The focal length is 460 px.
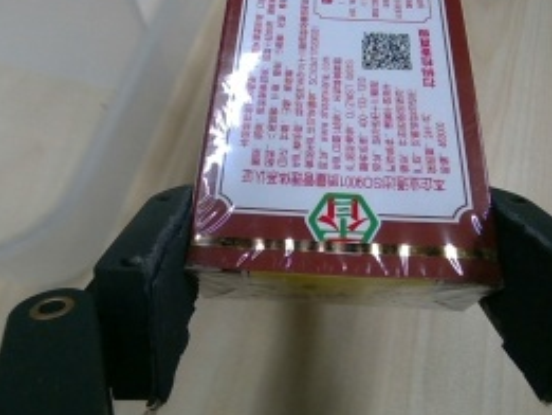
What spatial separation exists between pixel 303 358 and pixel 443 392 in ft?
0.152

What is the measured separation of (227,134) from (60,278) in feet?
0.324

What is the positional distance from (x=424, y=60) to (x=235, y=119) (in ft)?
0.143

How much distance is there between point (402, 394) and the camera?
0.487 ft

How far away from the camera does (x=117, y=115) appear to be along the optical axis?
0.608ft

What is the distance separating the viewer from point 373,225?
85mm

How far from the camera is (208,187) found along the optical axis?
0.292 ft

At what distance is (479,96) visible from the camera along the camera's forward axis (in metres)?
0.197

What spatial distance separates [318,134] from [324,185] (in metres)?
0.011

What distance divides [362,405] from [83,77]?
163 millimetres

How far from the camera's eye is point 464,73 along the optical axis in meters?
0.097

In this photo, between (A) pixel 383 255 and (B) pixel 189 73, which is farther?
(B) pixel 189 73

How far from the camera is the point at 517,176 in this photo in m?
0.181

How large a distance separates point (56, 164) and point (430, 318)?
0.148 m

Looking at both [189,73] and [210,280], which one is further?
[189,73]

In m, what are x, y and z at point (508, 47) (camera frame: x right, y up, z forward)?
(0.110, 0.076, 0.210)

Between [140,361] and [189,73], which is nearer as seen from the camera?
[140,361]

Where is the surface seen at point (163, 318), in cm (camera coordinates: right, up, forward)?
(-1.8, -1.8, 7.5)

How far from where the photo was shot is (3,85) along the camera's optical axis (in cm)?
18.9

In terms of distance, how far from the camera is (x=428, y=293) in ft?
0.291

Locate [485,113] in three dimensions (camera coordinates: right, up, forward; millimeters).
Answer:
(91, 41, 194)

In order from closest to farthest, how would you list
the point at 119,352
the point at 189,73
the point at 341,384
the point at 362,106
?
the point at 119,352, the point at 362,106, the point at 341,384, the point at 189,73

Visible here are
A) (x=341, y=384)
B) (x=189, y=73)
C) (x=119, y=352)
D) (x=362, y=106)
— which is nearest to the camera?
(x=119, y=352)
